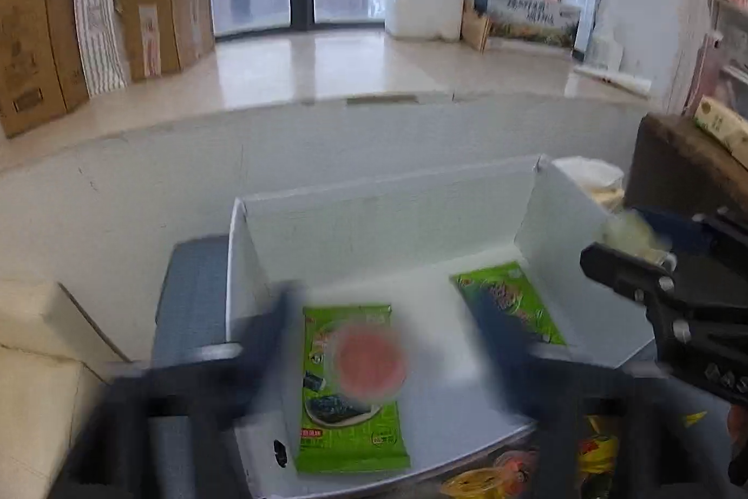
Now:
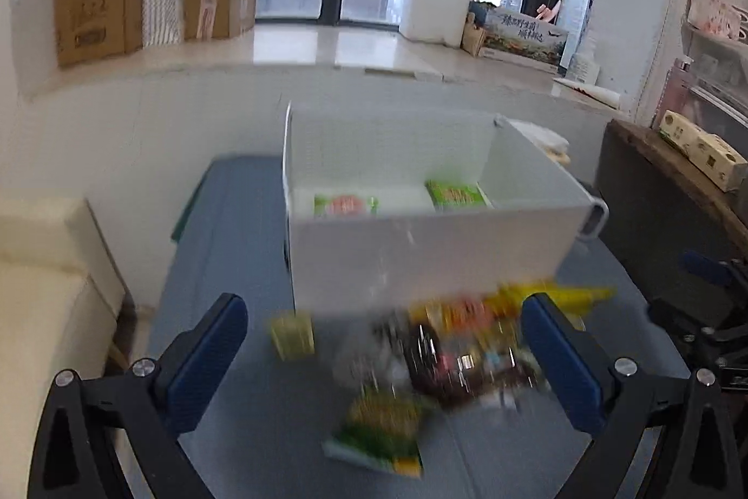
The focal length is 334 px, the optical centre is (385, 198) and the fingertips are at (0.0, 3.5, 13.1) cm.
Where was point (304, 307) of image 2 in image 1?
[316, 493]
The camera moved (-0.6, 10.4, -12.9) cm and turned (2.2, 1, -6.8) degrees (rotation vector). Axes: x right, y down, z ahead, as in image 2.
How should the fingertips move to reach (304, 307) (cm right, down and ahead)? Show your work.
Match in image 1: (316, 493)
Lens distortion: too large to triangulate
Depth by eye ≈ 27.3 cm
Right of the camera ≈ -7.0 cm
Down from the camera ≈ 9.4 cm
From the fingertips = (right, down, depth) - fingertips = (-7.0, 9.4, 27.3) - (0.0, 3.5, 13.1) = (-7.0, 5.9, 14.2) cm
Would closing now pinch that exact spot? no
